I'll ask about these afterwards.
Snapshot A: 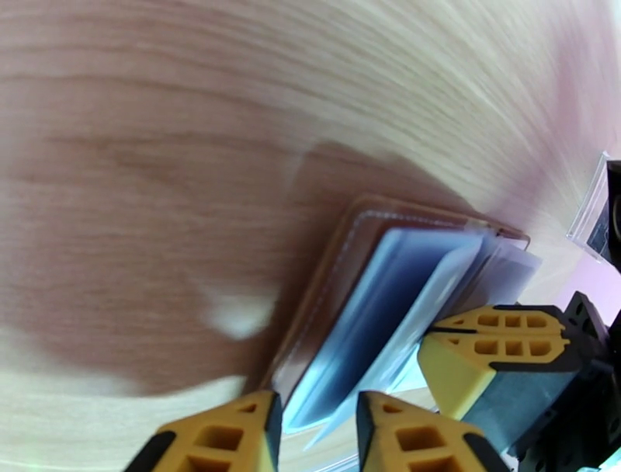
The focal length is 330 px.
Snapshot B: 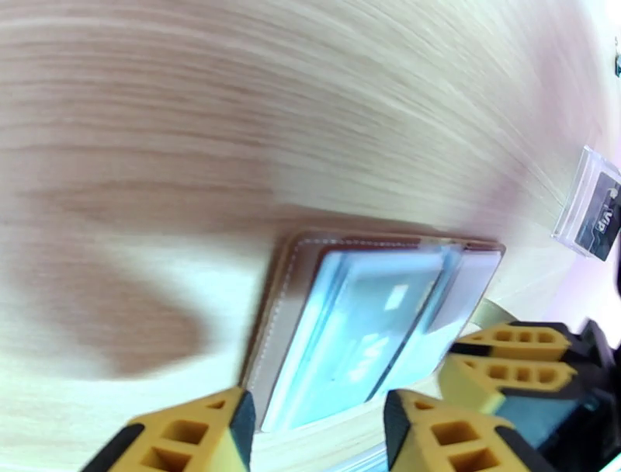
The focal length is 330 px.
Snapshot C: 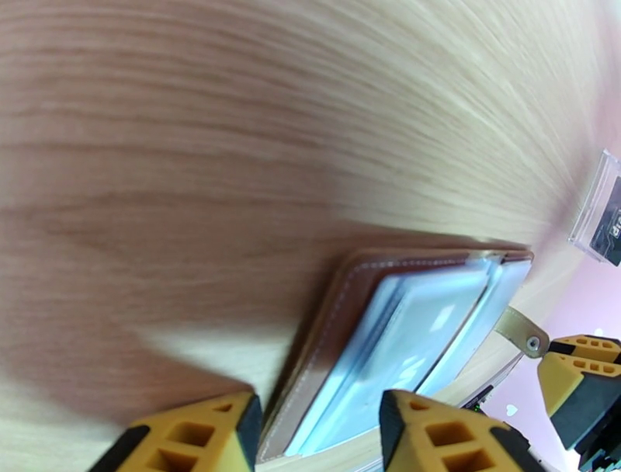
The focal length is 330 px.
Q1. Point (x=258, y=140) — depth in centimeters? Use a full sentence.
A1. Relative to the camera, point (x=258, y=140) sits at a depth of 5 cm.

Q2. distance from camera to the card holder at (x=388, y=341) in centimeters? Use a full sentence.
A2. The card holder at (x=388, y=341) sits 9 cm from the camera.

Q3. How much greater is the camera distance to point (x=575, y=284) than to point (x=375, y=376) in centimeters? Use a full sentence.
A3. Point (x=575, y=284) sits deeper in the scene than point (x=375, y=376), by 44 cm.

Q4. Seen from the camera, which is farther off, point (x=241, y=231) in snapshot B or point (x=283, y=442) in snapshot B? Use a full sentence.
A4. From the camera's viewpoint, the farther of point (x=241, y=231) in snapshot B and point (x=283, y=442) in snapshot B is point (x=283, y=442) in snapshot B.

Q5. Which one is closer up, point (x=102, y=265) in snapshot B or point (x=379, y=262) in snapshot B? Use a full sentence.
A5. Comparing point (x=102, y=265) in snapshot B and point (x=379, y=262) in snapshot B, the smaller distance from the camera belongs to point (x=102, y=265) in snapshot B.

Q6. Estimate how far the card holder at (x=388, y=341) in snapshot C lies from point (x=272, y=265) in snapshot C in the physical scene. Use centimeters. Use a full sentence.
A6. distance from point (x=272, y=265) in snapshot C to the card holder at (x=388, y=341) in snapshot C is roughly 4 cm

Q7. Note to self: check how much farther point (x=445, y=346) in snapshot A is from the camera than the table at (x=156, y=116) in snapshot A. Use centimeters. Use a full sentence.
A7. The depth of point (x=445, y=346) in snapshot A exceeds that of the table at (x=156, y=116) in snapshot A by 7 cm.

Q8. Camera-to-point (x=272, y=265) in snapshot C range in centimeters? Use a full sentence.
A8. The z-distance from the camera to point (x=272, y=265) in snapshot C is 7 cm.

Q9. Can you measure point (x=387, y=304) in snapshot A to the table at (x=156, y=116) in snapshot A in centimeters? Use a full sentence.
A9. Going straight from point (x=387, y=304) in snapshot A to the table at (x=156, y=116) in snapshot A covers 8 cm.

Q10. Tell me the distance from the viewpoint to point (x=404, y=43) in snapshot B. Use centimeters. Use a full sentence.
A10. The camera is separated from point (x=404, y=43) in snapshot B by 8 cm.

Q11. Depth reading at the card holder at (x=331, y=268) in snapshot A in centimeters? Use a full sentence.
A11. The picture puts the card holder at (x=331, y=268) in snapshot A at a depth of 8 cm.

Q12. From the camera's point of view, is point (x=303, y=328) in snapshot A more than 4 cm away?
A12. Yes.

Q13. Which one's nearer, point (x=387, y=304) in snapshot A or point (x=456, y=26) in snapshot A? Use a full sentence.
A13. In the depth comparison of point (x=387, y=304) in snapshot A and point (x=456, y=26) in snapshot A, the closer one is point (x=456, y=26) in snapshot A.

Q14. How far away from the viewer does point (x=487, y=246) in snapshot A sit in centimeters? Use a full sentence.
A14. The distance from the camera to point (x=487, y=246) in snapshot A is 12 cm.

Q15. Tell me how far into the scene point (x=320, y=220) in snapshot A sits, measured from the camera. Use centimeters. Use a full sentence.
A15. Point (x=320, y=220) in snapshot A is at a depth of 8 cm.

